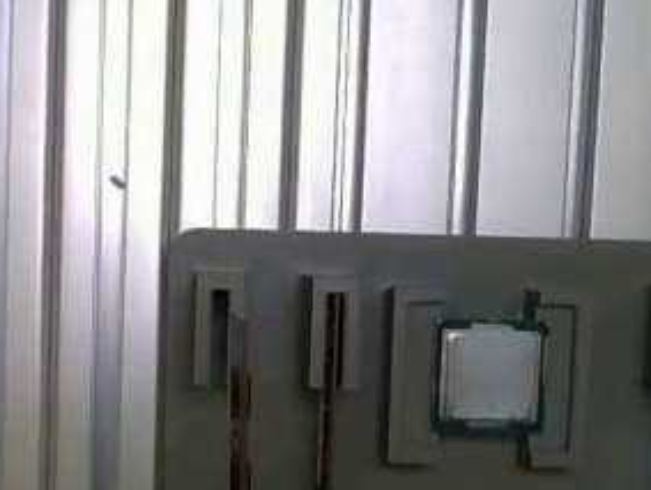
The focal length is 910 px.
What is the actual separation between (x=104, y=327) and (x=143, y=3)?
0.360ft

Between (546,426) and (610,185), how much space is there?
0.086 meters

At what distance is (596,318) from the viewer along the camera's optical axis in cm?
32.1

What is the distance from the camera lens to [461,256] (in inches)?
12.39

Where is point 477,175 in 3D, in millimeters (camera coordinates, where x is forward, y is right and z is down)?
(323, 50, -22)

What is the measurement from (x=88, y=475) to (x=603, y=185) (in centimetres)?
20.2

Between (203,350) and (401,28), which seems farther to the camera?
(401,28)

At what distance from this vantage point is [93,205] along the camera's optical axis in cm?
30.3

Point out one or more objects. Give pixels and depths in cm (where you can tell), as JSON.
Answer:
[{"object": "small square silver processor", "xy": [488, 376], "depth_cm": 30.4}, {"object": "ram", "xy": [242, 470]}]

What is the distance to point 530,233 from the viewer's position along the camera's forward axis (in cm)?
32.5

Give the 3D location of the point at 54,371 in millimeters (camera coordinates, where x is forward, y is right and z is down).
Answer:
(299, -93, 43)

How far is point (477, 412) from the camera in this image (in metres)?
0.303

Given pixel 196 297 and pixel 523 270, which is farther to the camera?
pixel 523 270

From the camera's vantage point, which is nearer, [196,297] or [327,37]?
[196,297]

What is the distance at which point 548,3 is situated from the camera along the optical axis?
0.329 meters

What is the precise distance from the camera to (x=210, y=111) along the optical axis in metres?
0.310

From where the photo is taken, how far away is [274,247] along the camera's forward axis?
30.5 cm

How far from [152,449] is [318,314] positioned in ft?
0.251
